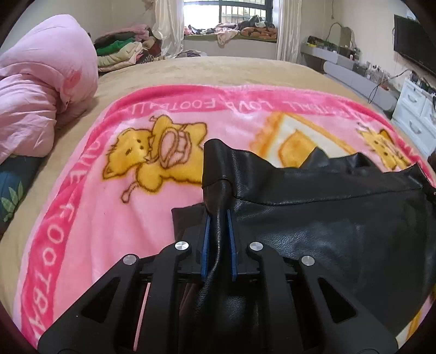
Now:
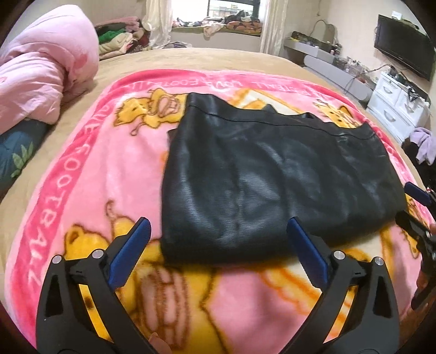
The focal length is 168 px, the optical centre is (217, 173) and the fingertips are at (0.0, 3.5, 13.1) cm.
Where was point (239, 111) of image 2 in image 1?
[286, 182]
